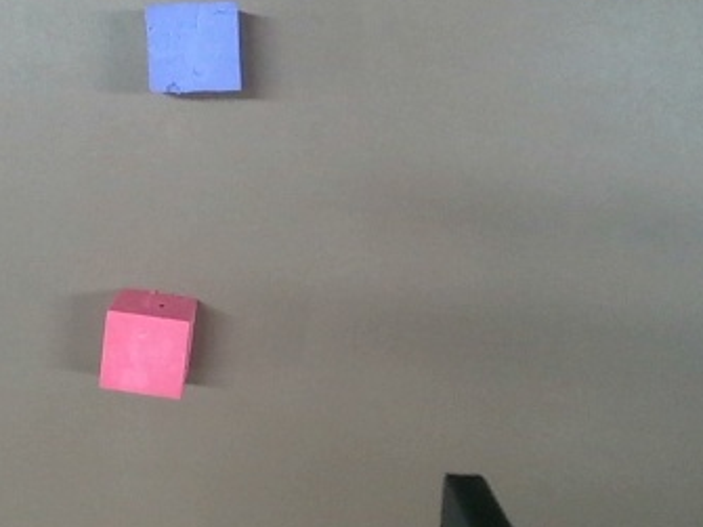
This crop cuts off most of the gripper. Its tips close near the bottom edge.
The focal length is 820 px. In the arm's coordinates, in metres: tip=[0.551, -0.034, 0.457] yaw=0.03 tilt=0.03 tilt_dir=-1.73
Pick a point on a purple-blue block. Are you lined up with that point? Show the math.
Purple-blue block: at (194, 36)
Where the gripper would land: (244, 223)
Gap right in the image ≈ -0.030 m
Gap up in the image ≈ 0.135 m
Image right, in the arm's axes = (cos(yaw), sin(yaw)) = (cos(0.03), sin(0.03)) = (1.000, 0.030)
Image up, in the arm's axes = (-sin(yaw), cos(yaw)) = (-0.030, 1.000)
Move = gap right × image right + gap up × image up = -0.030 × (1.000, 0.030) + 0.135 × (-0.030, 1.000) = (-0.034, 0.134) m
Target = tip + move = (0.551, -0.034) + (-0.034, 0.134) = (0.517, 0.100) m
Length of the move = √((-0.034)² + 0.134²) = 0.138 m
Lined up (within 0.02 m)? 0.138 ≥ 0.02, so no
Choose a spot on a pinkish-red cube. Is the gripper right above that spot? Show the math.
Pinkish-red cube: at (147, 330)
Where the gripper would land: (244, 223)
Gap right in the image ≈ -0.070 m
Gap up in the image ≈ -0.068 m
Image right, in the arm's axes = (cos(yaw), sin(yaw)) = (cos(0.03), sin(0.03)) = (1.000, 0.030)
Image up, in the arm's axes = (-sin(yaw), cos(yaw)) = (-0.030, 1.000)
Move = gap right × image right + gap up × image up = -0.070 × (1.000, 0.030) + (-0.068) × (-0.030, 1.000) = (-0.068, -0.070) m
Target = tip + move = (0.551, -0.034) + (-0.068, -0.070) = (0.483, -0.104) m
Length of the move = √((-0.068)² + (-0.070)²) = 0.098 m
Lined up (within 0.02 m)? 0.098 ≥ 0.02, so no
